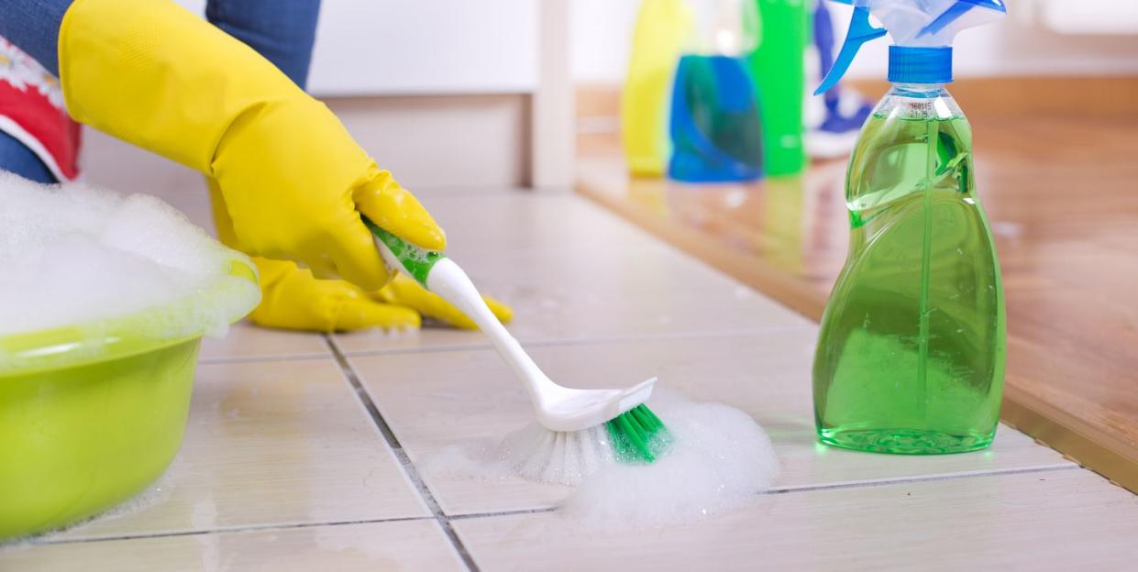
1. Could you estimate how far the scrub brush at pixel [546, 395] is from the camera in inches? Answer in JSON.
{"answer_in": 39.3}
